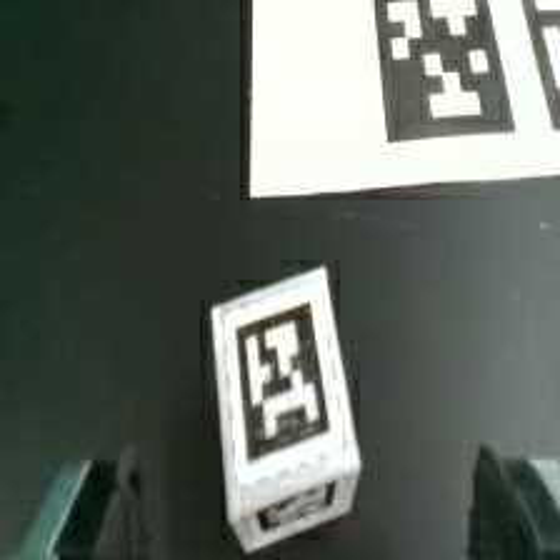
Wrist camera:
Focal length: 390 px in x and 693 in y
What is the distance between the camera and the point at (456, 91)?
about 157 millimeters

Could you estimate how far the point at (241, 446) is from the camera?
about 92 millimeters

What's the camera's distance to the point at (383, 313)?
about 132 millimeters

Between the point at (283, 391) and the point at (138, 336), how much farther out is the latter?
about 40 millimeters

